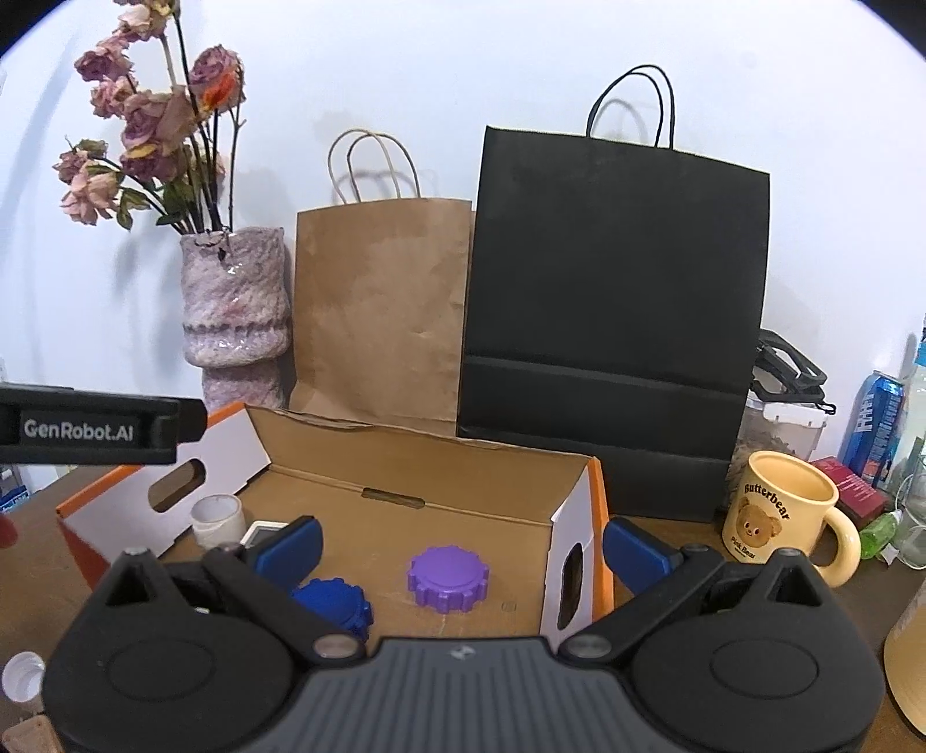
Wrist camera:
Would the left-right distance between the yellow bear mug and the purple gear-shaped lid start shrinking if the yellow bear mug rolled toward the right of the picture?
no
Moving leftward in the image from the purple gear-shaped lid, is the gripper heading away from or toward the yellow bear mug?
away from
